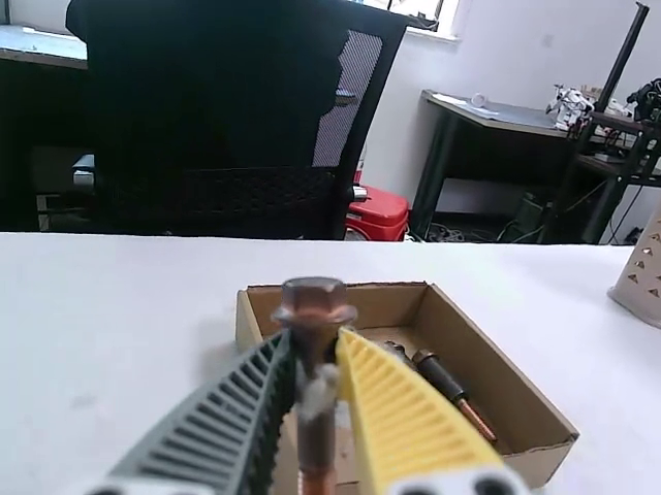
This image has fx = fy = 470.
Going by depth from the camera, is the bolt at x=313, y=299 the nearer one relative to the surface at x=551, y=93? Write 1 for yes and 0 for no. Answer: 1
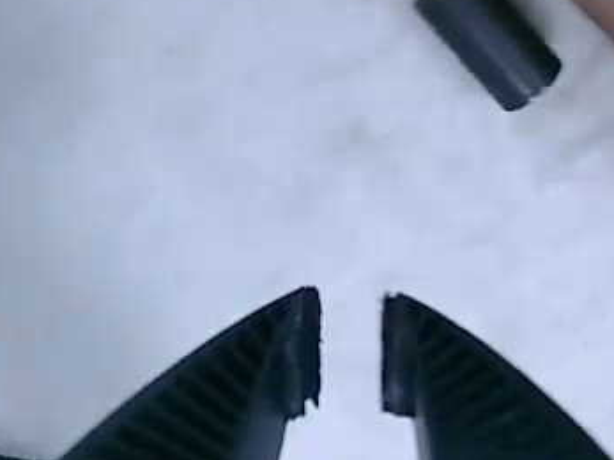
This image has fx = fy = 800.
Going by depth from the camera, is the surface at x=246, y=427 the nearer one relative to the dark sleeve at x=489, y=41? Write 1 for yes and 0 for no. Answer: 1
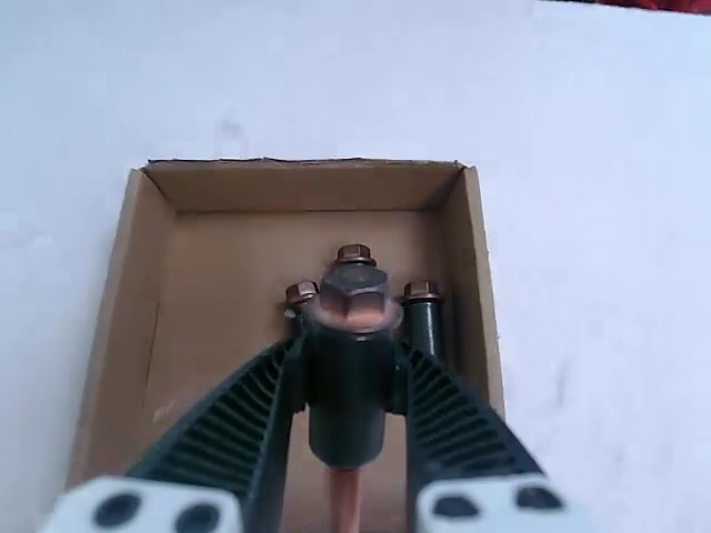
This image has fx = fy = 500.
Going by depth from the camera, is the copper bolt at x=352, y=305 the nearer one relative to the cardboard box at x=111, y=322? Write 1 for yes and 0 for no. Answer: 1
